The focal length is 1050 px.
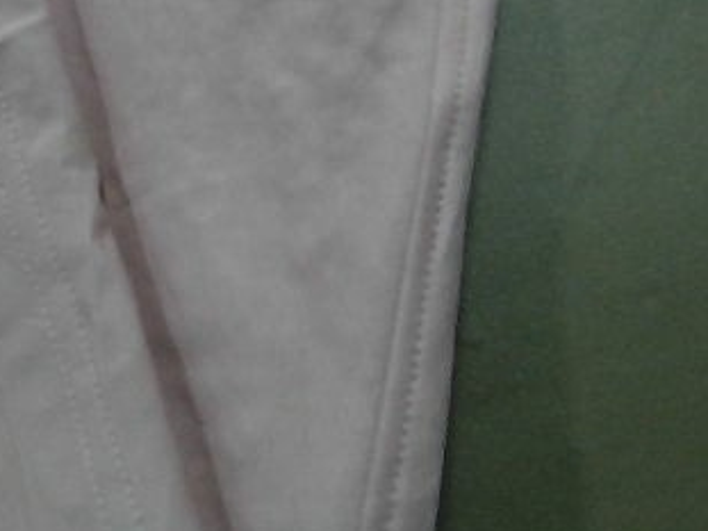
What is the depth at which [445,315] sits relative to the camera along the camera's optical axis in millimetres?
184

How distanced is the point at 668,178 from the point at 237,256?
7.5 cm

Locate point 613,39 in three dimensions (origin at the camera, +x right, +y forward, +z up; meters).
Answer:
(0.045, 0.189, 0.040)

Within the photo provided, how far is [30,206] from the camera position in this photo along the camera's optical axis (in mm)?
186

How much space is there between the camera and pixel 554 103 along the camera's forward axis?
18.8 cm

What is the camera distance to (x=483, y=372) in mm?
186

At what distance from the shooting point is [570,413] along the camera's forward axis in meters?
0.18

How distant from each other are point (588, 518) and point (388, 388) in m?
0.04

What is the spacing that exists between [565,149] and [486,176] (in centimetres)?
1.4

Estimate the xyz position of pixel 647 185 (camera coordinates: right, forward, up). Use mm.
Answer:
(50, 187, 14)

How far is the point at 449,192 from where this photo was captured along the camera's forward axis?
0.19m

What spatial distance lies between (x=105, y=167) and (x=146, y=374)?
39mm

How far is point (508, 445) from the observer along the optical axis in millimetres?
185

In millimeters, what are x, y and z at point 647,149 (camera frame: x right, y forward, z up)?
(50, 187, 20)

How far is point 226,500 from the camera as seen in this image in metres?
0.18

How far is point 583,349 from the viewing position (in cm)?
18.5

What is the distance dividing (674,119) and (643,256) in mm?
24

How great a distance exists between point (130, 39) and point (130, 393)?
0.213 feet
